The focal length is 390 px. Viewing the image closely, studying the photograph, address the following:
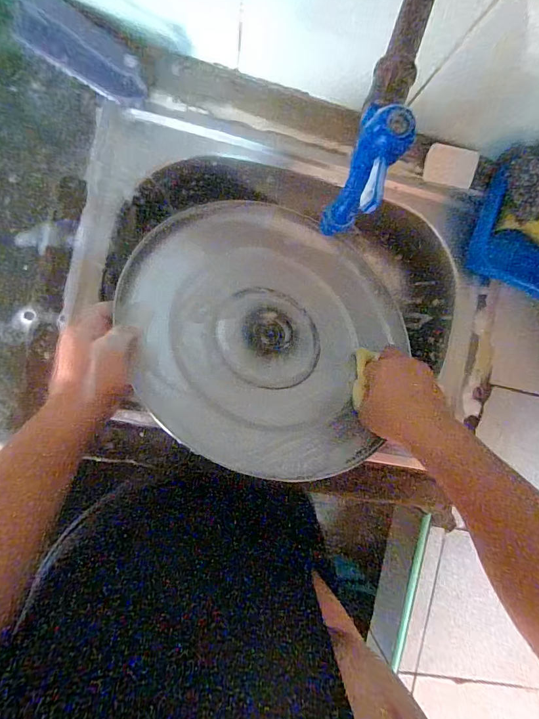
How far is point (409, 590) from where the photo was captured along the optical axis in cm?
54.6

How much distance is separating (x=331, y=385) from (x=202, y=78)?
0.416 metres

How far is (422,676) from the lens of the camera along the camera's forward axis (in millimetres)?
557

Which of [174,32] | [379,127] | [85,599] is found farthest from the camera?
[174,32]

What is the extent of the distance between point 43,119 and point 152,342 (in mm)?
278

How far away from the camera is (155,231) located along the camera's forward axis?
512mm

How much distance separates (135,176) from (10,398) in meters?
0.291

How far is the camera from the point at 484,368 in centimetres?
53.2

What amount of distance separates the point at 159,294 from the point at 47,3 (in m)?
0.309

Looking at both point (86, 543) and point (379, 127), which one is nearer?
point (379, 127)

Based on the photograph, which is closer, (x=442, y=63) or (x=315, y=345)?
(x=442, y=63)

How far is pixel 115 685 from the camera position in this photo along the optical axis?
1.179 ft

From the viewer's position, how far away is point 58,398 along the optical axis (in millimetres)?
378

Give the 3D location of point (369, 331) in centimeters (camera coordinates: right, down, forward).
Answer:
(15.1, -4.3, 58.7)

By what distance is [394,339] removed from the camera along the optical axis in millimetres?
578

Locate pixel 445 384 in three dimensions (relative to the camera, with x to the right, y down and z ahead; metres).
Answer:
(0.240, 0.033, 0.536)

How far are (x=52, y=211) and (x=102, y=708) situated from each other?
1.573 feet

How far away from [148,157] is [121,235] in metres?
0.099

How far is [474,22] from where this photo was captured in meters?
0.319

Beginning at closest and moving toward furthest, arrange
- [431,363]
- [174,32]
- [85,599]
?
[85,599] → [174,32] → [431,363]

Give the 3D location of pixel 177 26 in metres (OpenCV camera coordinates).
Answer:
(-0.100, -0.363, 0.409)

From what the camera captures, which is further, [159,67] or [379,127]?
[159,67]

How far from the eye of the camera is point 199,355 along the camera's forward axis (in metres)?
0.492
